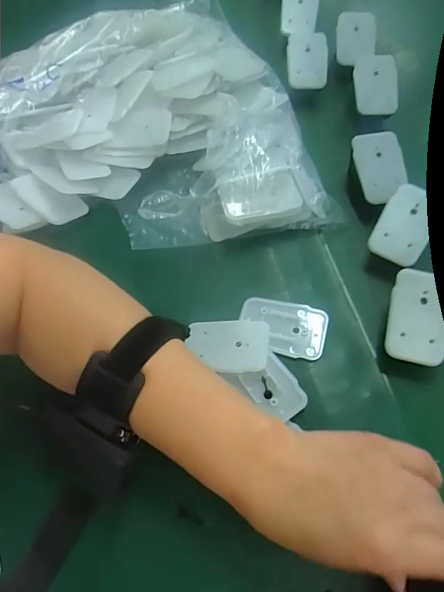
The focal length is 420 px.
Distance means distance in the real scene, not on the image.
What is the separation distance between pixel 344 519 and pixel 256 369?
0.12 m

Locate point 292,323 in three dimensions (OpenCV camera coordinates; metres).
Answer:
(0.057, 0.022, 0.338)

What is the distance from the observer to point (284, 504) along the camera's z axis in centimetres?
21.4

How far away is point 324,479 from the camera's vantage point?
214 mm

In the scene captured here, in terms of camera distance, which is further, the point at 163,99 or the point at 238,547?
the point at 163,99

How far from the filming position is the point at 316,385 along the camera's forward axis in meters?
0.32

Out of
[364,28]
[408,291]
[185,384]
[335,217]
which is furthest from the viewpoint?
[364,28]

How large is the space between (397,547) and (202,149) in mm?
358

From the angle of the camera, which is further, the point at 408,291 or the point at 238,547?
the point at 408,291

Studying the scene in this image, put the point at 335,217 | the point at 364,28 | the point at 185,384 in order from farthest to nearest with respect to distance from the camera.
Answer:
the point at 364,28 → the point at 335,217 → the point at 185,384

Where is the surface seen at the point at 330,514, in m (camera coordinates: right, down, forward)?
(0.053, 0.108, 0.206)

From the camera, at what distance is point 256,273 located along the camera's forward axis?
37.4 centimetres

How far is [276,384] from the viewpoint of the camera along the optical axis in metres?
0.31

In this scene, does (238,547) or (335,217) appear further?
(335,217)

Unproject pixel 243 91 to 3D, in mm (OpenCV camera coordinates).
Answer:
(21, -204, 418)

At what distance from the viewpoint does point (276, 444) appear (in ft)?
0.75

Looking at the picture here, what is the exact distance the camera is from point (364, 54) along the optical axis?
1.446 feet

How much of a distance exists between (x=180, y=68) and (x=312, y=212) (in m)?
0.20

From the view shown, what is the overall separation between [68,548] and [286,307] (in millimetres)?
232

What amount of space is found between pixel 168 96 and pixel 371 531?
392 mm

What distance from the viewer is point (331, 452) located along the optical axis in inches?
8.78

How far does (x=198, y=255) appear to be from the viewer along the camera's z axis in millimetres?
384

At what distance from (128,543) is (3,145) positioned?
1.146ft
